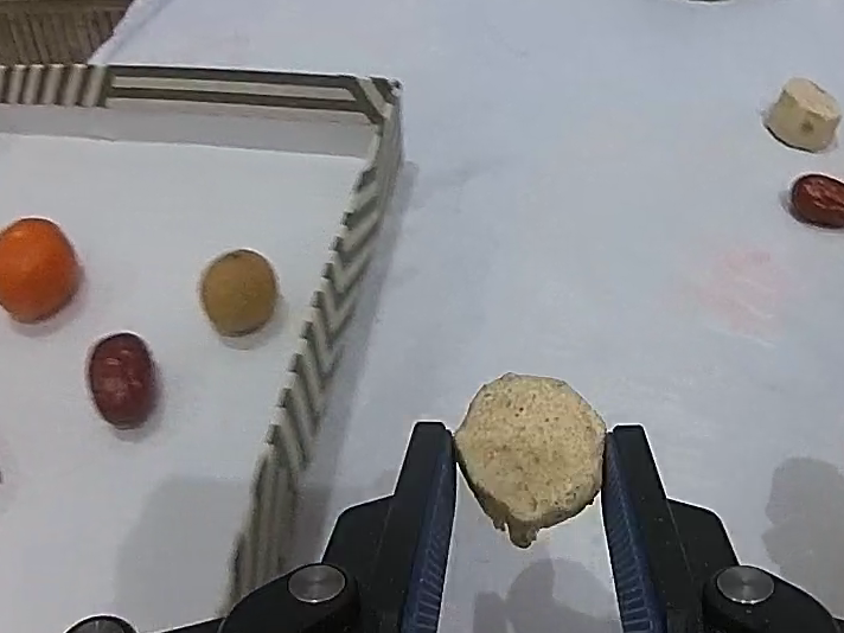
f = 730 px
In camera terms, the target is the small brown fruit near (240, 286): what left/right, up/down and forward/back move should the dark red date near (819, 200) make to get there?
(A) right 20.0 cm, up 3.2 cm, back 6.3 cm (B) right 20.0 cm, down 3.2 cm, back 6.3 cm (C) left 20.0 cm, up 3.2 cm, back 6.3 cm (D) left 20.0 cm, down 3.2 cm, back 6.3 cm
D
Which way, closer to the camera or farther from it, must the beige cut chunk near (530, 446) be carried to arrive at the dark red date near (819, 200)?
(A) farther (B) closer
A
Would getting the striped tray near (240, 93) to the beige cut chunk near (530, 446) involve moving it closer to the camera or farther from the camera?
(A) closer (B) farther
A
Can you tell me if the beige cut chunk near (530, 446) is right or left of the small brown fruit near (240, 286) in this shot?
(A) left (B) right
B
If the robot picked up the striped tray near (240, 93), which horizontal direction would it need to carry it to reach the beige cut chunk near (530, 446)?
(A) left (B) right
B
